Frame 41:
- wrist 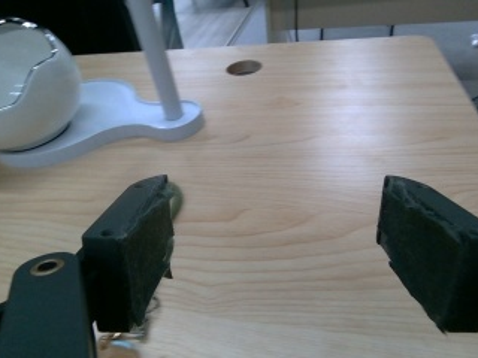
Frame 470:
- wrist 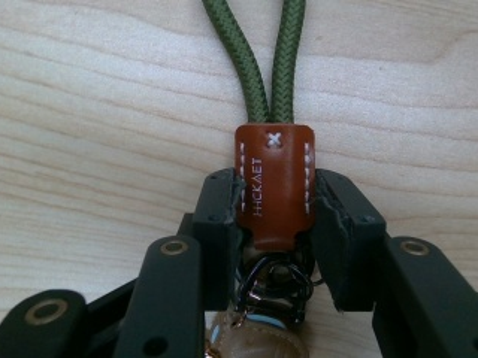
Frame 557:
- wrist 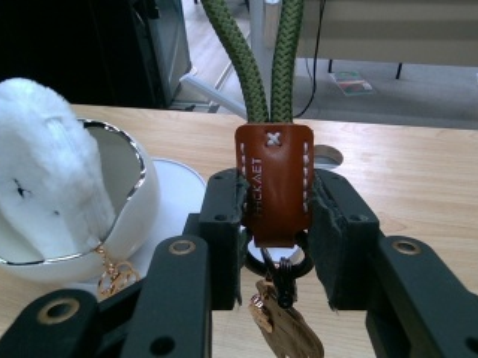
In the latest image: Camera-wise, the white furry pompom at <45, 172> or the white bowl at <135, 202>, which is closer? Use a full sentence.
Of the white furry pompom at <45, 172> and the white bowl at <135, 202>, the lower depth value goes to the white furry pompom.

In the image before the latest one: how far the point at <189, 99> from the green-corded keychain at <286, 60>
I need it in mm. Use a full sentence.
As the crow flies, the point at <189, 99> to the green-corded keychain at <286, 60> is 34 millimeters.

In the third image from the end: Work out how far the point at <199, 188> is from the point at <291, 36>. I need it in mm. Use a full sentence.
The Euclidean distance from the point at <199, 188> to the point at <291, 36> measures 1464 millimeters.

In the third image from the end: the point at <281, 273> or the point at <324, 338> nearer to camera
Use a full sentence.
Of the point at <281, 273> and the point at <324, 338>, the shallower in depth is the point at <324, 338>.

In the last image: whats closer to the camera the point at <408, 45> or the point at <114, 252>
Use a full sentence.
For the point at <408, 45> versus the point at <114, 252>, closer to the camera is the point at <114, 252>.

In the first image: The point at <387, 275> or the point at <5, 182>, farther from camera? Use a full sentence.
Of the point at <387, 275> and the point at <5, 182>, the more remote from the camera is the point at <5, 182>.

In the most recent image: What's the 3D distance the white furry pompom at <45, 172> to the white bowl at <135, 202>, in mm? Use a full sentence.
The distance separating the white furry pompom at <45, 172> and the white bowl at <135, 202> is roughly 62 millimeters.

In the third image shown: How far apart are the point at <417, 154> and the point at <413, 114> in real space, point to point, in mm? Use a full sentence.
The estimated distance from the point at <413, 114> to the point at <417, 154> is 1474 millimeters.

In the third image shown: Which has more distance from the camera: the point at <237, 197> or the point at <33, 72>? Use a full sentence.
Of the point at <33, 72> and the point at <237, 197>, the one with the larger depth is the point at <33, 72>.

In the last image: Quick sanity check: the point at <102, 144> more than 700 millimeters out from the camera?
no

